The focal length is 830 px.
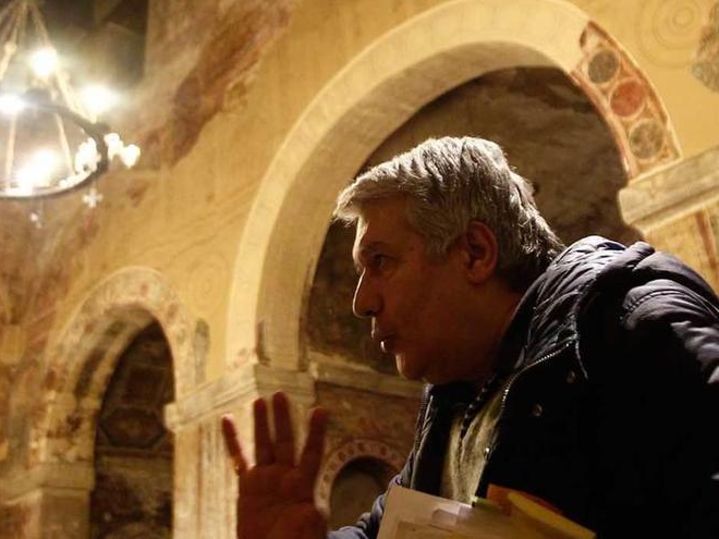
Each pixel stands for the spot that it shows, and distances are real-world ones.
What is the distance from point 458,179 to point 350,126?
13.9ft

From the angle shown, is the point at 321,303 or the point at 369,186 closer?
the point at 369,186

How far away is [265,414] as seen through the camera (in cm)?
147

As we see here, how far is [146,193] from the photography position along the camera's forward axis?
25.4ft

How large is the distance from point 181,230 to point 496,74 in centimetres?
295

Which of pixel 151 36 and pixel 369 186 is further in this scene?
pixel 151 36

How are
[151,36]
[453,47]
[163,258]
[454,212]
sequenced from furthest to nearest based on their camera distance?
[151,36] > [163,258] > [453,47] > [454,212]

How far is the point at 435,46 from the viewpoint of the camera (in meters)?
5.16

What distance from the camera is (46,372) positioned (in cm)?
866

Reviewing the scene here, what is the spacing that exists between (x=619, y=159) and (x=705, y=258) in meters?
4.20

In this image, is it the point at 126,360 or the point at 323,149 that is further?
the point at 126,360

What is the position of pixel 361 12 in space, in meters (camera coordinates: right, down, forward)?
(0.01, -1.81, 5.83)

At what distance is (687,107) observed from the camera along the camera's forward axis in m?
3.74

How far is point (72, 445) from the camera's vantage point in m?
8.40

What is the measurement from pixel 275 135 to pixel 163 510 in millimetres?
4659

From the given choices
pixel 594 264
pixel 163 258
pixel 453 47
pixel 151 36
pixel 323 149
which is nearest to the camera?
pixel 594 264

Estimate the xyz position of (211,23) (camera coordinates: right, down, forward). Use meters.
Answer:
(-1.37, -2.29, 7.62)

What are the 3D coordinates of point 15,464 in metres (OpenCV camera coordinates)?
(-3.68, 2.09, 8.71)

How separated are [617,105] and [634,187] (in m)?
0.51

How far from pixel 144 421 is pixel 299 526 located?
26.6 feet

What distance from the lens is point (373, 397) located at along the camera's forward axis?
6462 mm

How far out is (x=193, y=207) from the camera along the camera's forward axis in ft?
23.2

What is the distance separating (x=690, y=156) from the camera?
3.65 metres
